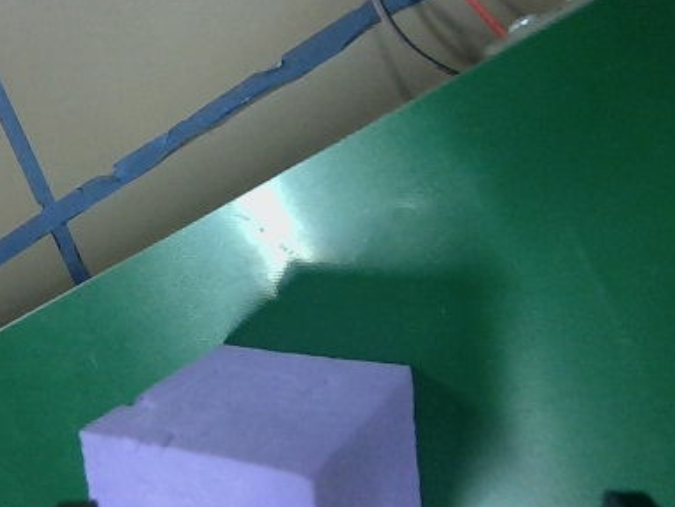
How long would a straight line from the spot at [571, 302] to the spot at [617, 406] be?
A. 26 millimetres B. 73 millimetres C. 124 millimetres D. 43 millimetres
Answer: A.
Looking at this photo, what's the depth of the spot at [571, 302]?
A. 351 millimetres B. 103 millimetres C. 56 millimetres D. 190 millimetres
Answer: D.
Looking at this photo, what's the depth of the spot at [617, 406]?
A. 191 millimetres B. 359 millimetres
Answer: A.
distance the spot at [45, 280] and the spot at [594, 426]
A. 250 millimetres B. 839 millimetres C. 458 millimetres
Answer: A.
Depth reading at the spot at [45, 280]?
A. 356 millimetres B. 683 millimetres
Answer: A.
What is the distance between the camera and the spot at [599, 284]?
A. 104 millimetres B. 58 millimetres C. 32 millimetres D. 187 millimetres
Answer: D.
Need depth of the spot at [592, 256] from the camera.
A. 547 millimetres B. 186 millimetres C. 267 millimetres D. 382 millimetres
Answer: B.
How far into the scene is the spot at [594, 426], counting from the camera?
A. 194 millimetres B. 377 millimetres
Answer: A.
